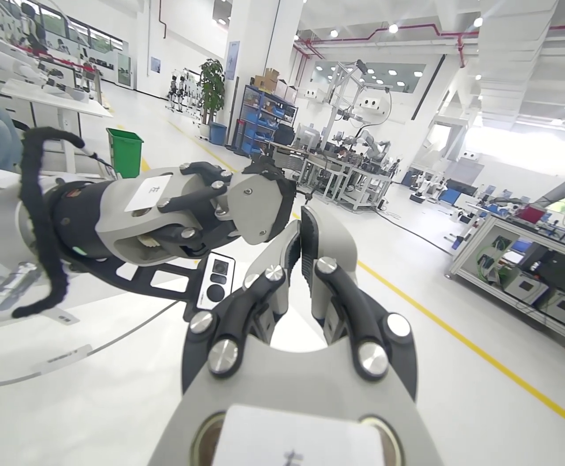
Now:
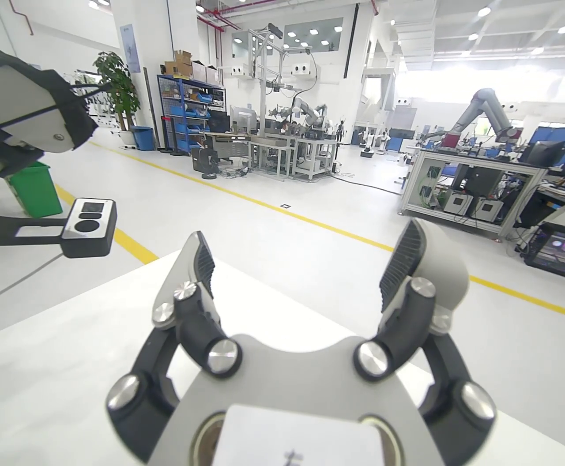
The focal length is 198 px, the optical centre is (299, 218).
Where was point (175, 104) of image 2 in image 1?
[252, 111]
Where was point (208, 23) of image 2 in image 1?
[298, 50]
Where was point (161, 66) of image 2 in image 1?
[252, 78]
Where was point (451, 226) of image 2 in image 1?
[510, 312]
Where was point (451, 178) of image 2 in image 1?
[520, 255]
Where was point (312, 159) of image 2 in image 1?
[361, 191]
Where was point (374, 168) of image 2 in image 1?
[422, 216]
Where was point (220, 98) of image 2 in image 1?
[291, 114]
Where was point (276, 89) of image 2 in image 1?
[346, 117]
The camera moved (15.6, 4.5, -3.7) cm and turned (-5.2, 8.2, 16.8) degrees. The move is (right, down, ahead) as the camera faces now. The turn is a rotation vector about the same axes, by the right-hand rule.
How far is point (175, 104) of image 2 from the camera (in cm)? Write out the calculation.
In image 1: (252, 111)
Lens distortion: small
Corrected for the turn = (252, 111) rotated by (5.2, -8.2, -16.8) degrees = (182, 105)
Shift in x = 182 − 175 = 7 px, too small to triangulate
Depth by eye ≈ 414.1 cm
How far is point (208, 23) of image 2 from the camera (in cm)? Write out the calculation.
In image 1: (298, 50)
Lens distortion: small
Corrected for the turn = (298, 50) rotated by (5.2, -8.2, -16.8) degrees = (211, 24)
Shift in x = 211 − 208 = 3 px, too small to triangulate
Depth by eye ≈ 584.3 cm
